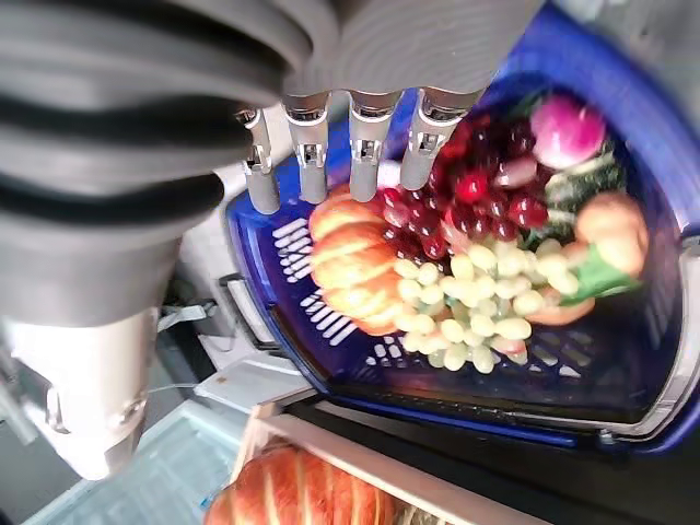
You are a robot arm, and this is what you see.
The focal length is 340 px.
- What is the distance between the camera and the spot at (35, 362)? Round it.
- ~15 cm.
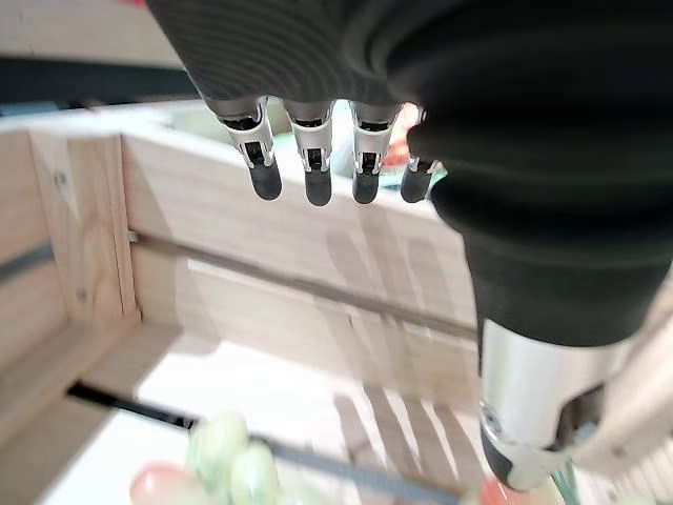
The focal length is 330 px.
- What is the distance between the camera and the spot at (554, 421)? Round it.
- ~8 cm.
